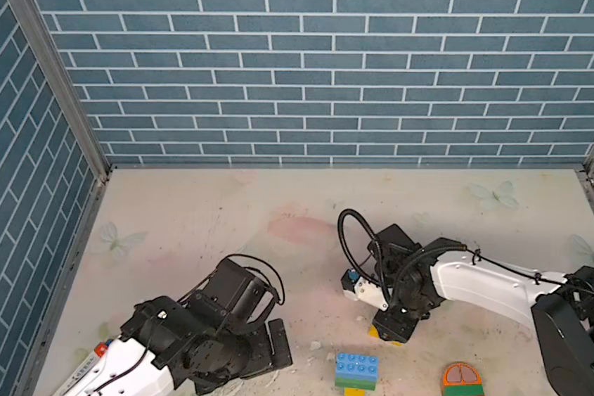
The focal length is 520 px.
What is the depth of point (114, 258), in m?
1.07
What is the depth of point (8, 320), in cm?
92.0
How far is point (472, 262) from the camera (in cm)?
65.7
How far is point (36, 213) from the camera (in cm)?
99.7
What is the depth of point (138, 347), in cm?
50.0
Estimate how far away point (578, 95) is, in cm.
112.5
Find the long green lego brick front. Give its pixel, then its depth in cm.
(450, 392), 89.4 cm
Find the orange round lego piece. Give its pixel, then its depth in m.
(456, 373), 0.886 m
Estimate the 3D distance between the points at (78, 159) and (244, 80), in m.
0.44
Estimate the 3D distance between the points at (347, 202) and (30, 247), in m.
0.65
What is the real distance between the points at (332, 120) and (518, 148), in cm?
45.5
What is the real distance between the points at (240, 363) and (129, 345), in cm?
18.2
